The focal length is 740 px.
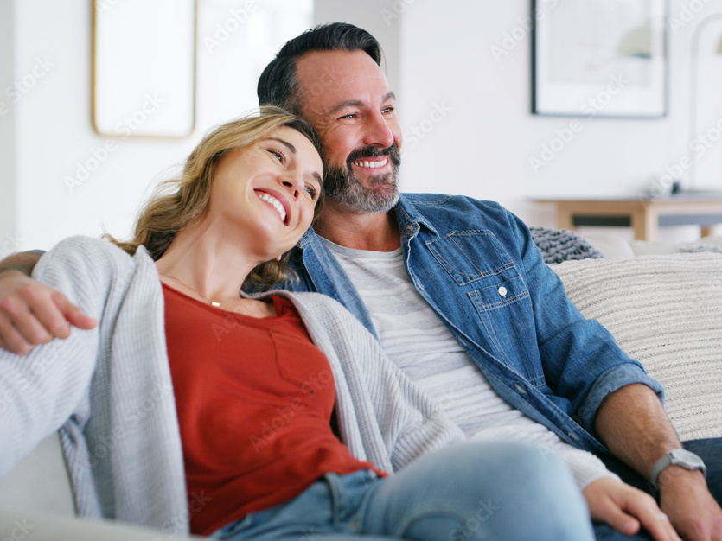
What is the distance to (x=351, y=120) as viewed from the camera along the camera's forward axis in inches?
63.6

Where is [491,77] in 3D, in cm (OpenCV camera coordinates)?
(66, -98, 374)

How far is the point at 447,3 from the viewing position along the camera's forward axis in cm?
359

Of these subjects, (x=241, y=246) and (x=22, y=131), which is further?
(x=22, y=131)

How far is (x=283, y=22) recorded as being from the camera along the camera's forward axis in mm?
4290

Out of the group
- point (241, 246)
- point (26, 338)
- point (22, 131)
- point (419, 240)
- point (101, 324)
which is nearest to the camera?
point (26, 338)

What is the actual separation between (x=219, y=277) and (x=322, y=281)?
227mm

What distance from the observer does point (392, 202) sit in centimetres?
155

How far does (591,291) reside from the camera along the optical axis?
1548mm

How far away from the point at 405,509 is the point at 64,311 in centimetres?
46

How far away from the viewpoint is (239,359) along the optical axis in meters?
1.03

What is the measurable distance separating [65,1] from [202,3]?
0.72 m

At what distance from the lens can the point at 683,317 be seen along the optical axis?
153cm

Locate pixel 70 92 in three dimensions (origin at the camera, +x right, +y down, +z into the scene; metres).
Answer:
(-1.43, -0.88, 3.58)

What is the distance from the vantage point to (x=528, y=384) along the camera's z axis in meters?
1.32

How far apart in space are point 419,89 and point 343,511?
2945mm

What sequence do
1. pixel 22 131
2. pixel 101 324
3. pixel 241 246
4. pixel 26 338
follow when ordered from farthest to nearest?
pixel 22 131, pixel 241 246, pixel 101 324, pixel 26 338

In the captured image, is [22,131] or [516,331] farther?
[22,131]

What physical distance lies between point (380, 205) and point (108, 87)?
2.63 metres

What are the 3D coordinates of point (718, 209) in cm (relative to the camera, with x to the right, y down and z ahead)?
(170, -29, 354)

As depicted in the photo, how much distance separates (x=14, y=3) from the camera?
3.32 meters

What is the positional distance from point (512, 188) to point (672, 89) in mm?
1212

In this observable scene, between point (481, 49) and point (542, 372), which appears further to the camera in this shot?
point (481, 49)
